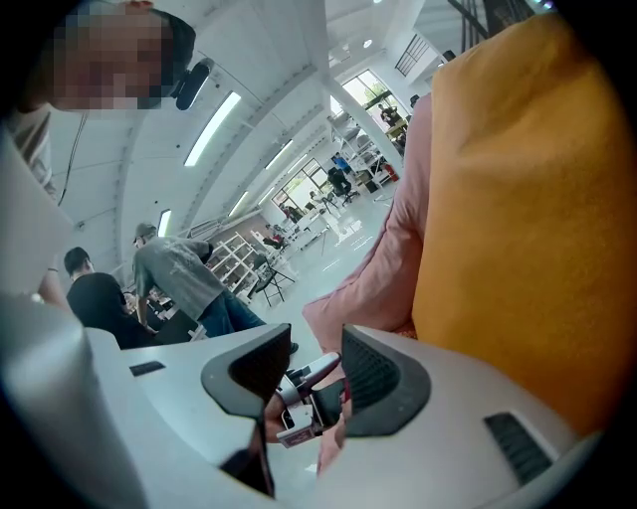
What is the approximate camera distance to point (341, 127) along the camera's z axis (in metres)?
2.812

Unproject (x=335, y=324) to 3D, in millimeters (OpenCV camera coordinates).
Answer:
(48, 199, 381)

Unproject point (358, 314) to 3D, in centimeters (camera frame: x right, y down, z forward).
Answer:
(10.2, 16.0, 35.4)

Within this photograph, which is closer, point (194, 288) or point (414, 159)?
point (414, 159)

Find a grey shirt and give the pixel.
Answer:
(175, 274)

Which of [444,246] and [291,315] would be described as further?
[291,315]

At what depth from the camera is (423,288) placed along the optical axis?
214 mm

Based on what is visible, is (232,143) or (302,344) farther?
(232,143)

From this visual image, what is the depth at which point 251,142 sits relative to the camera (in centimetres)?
291.9

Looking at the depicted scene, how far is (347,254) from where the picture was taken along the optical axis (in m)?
2.015

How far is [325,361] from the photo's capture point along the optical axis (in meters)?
0.249

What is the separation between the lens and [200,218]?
152.93 inches

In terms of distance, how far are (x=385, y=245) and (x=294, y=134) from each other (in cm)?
484.1

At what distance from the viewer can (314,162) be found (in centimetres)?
425.5

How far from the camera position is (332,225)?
378.6 cm

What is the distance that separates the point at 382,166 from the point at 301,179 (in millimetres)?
2418

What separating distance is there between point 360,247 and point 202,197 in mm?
3762

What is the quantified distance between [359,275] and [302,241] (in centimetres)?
375.8
